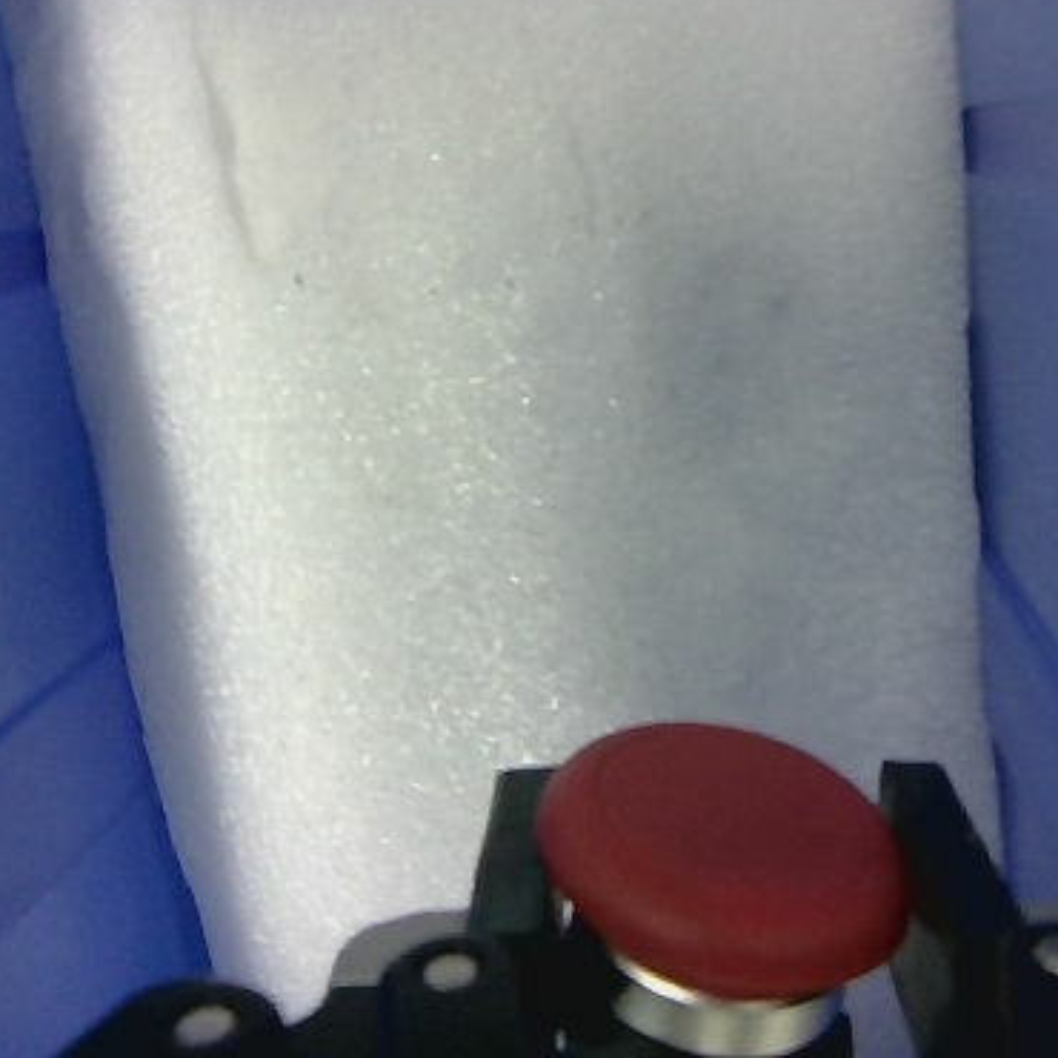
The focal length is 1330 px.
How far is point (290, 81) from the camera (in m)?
0.238
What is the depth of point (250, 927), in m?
0.266
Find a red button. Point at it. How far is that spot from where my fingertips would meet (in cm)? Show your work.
Where the fingertips would meet: at (717, 852), depth ≈ 16.0 cm
Red button: at (730, 864), depth ≈ 13.1 cm
Ahead = object depth - fingertip depth = 13.1 - 16.0 = -2.9 cm
Right of the fingertips ≈ -0.1 cm
Down from the fingertips ≈ -0.9 cm
Total distance = √(ahead² + right² + down²) = √((-2.9)² + (-0.1)² + (-0.9)²) = 3.0 cm
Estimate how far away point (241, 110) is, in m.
0.240
